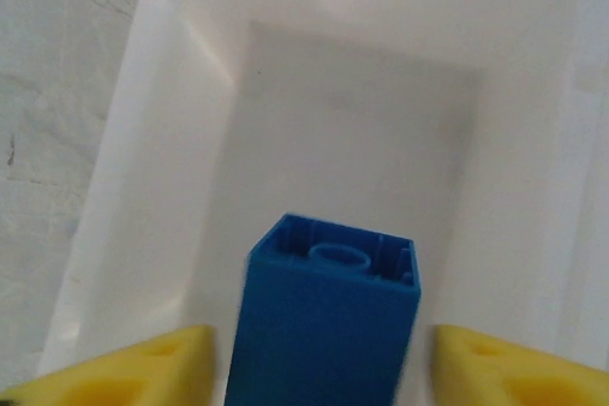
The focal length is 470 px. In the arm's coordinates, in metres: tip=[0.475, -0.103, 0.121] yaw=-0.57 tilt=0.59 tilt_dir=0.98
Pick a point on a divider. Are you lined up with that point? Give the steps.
Divider: pixel (608, 125)
Spot straight below the gripper: (322, 351)
Error right in the image ≈ 0.071 m
Error up in the image ≈ 0.048 m
Image right, in the arm's axes = (cos(yaw), sin(yaw)) = (cos(-0.57), sin(-0.57)) = (0.842, -0.540)
Image up, in the arm's axes = (-sin(yaw), cos(yaw)) = (0.540, 0.842)
Move = error right × image right + error up × image up = 0.071 × (0.842, -0.540) + 0.048 × (0.540, 0.842) = (0.086, 0.002) m
New position = tip + move = (0.475, -0.103) + (0.086, 0.002) = (0.561, -0.101) m
Distance to move = √(0.086² + 0.002²) = 0.086 m
Lined up (within 0.02 m)? 0.086 ≥ 0.02, so no
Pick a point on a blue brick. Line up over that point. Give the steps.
Blue brick: pixel (326, 339)
Spot straight below the gripper: (322, 351)
Error right in the image ≈ 0.000 m
Error up in the image ≈ 0.004 m
Image right, in the arm's axes = (cos(yaw), sin(yaw)) = (cos(-0.57), sin(-0.57)) = (0.842, -0.540)
Image up, in the arm's axes = (-sin(yaw), cos(yaw)) = (0.540, 0.842)
Move = error right × image right + error up × image up = 0.000 × (0.842, -0.540) + 0.004 × (0.540, 0.842) = (0.002, 0.003) m
New position = tip + move = (0.475, -0.103) + (0.002, 0.003) = (0.477, -0.100) m
Distance to move = √(0.002² + 0.003²) = 0.004 m
Lined up before the move (within 0.02 m)? 0.004 < 0.02, so yes
